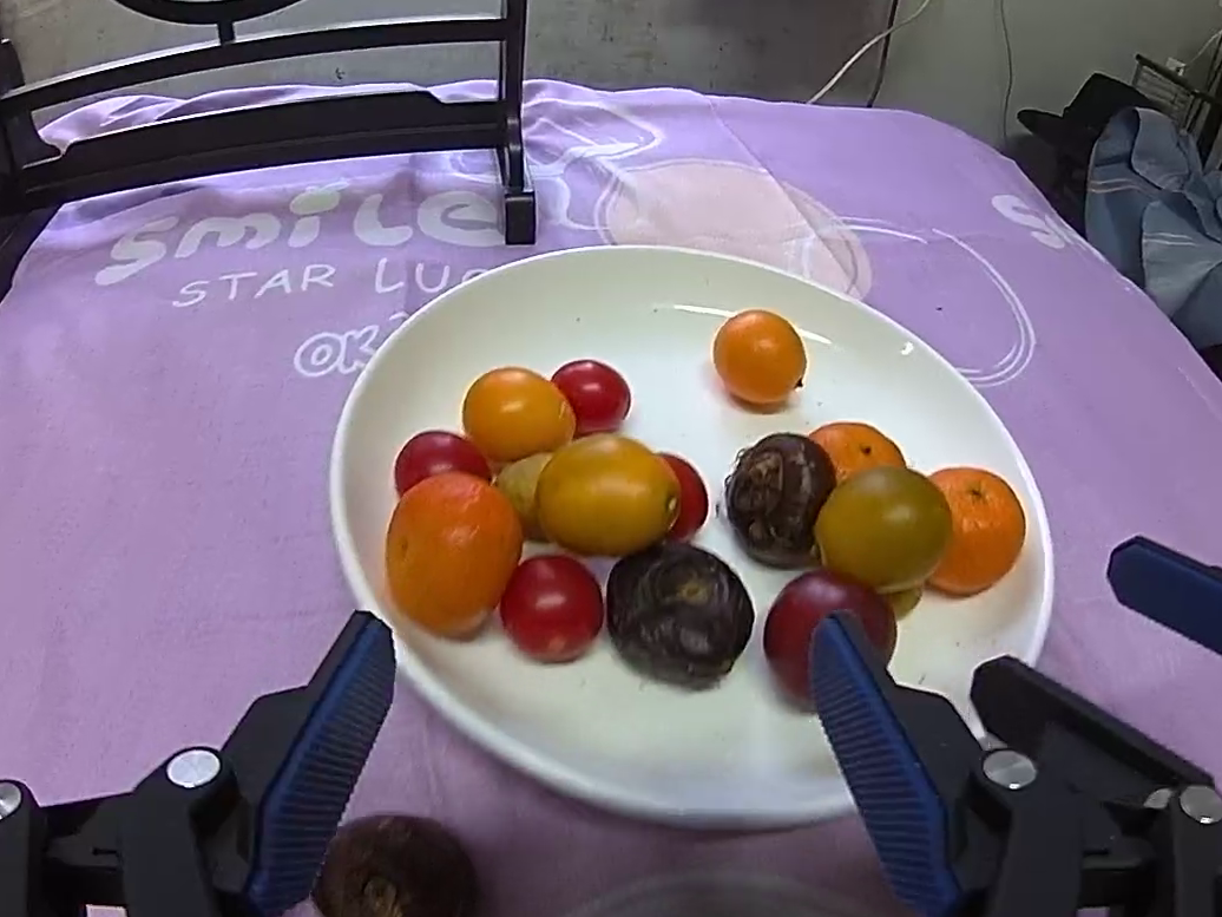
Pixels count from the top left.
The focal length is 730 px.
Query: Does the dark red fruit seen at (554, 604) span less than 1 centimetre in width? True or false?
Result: false
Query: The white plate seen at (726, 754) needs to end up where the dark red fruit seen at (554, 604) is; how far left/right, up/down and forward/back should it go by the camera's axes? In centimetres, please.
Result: 4.8 centimetres to the left / 4.4 centimetres up / 0.6 centimetres forward
